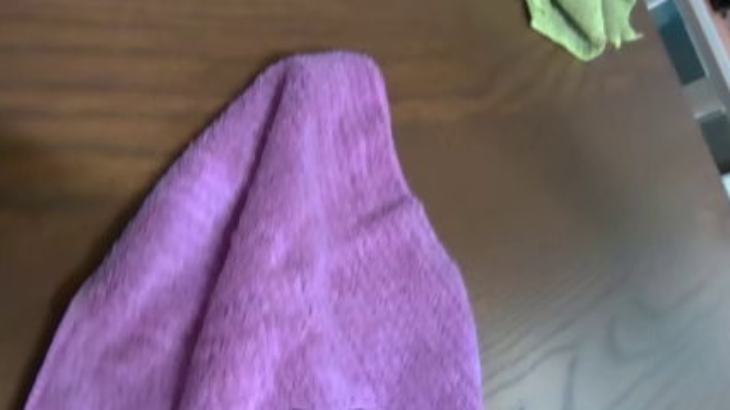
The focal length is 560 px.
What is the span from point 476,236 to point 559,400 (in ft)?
0.402

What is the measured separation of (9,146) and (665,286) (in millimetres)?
556

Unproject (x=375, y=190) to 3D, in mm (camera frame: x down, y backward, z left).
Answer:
(-8, -305, -5)

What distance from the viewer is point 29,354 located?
0.169m

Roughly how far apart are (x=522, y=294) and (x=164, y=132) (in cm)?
25.4

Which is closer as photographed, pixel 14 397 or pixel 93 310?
pixel 14 397

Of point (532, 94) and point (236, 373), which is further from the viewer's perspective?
point (532, 94)

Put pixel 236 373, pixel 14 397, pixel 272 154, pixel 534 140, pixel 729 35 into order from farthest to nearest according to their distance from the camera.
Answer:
pixel 729 35, pixel 534 140, pixel 272 154, pixel 236 373, pixel 14 397

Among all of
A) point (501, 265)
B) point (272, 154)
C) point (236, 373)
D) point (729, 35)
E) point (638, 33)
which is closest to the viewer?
point (236, 373)

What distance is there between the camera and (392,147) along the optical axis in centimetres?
32.0

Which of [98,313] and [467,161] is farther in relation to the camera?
[467,161]

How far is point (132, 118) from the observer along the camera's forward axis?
0.223m

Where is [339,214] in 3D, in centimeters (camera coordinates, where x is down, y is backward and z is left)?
(0.5, -28.1, 1.3)

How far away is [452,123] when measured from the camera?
38.1cm

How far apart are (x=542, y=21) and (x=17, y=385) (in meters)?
0.507

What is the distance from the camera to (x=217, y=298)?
213 millimetres

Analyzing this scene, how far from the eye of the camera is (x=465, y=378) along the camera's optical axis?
282 millimetres

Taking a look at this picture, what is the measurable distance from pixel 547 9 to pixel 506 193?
22.7 cm

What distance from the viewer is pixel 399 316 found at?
0.287m

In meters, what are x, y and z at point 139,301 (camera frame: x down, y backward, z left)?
(0.035, -0.196, 0.083)

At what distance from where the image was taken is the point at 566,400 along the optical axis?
372mm

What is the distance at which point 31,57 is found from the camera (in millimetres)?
203

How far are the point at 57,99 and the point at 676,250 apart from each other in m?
0.598
